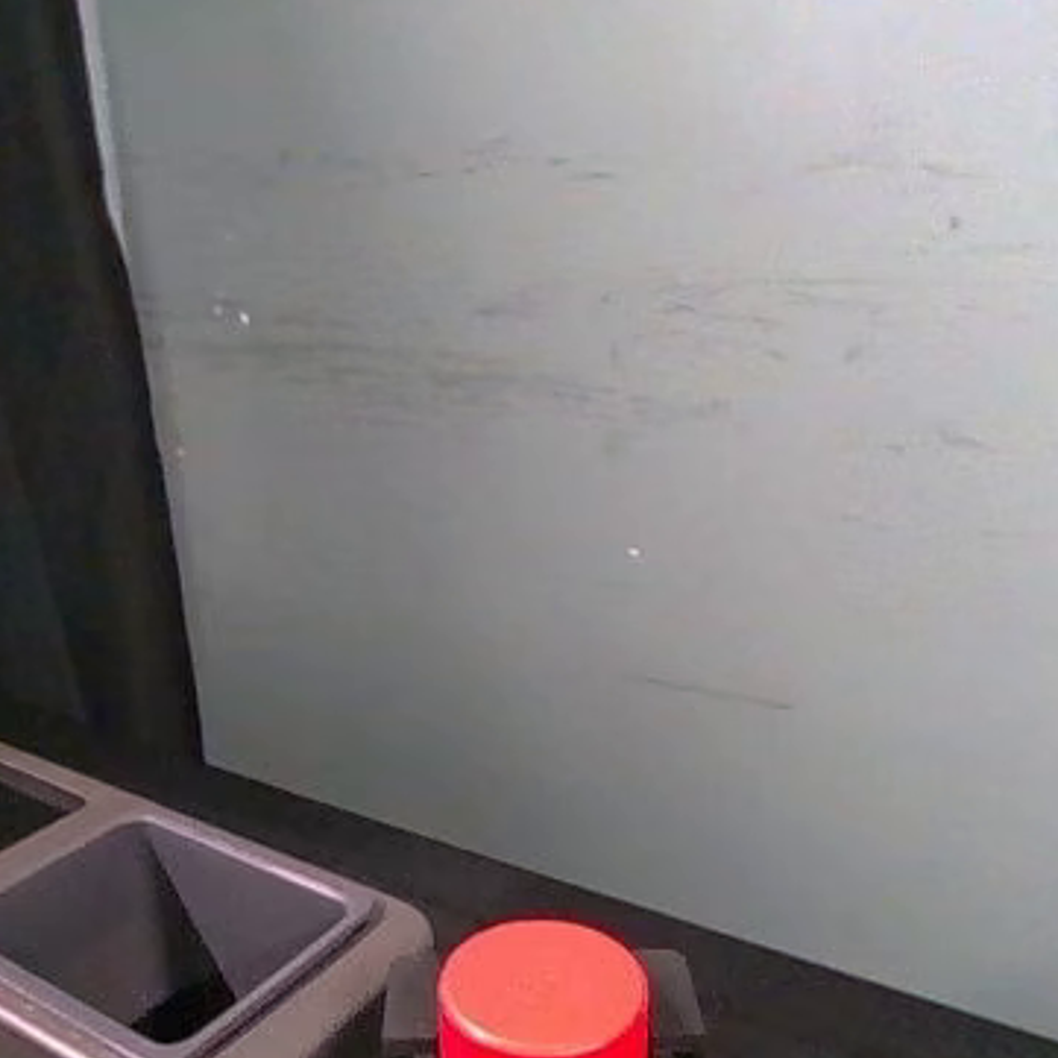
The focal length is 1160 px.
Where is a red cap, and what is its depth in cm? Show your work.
Location: (540, 994)
Opposite edges: (441, 1053), (646, 1053)
Apparent size = 646 − 441 = 205 px
Physical size ≈ 2.3 cm
Distance from the camera = focal length × physical size / apparent size = 1160 × 2.3 / 205 = 13.0 cm
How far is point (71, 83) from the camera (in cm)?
83.8
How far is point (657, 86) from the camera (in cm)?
64.4
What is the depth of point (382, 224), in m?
0.771
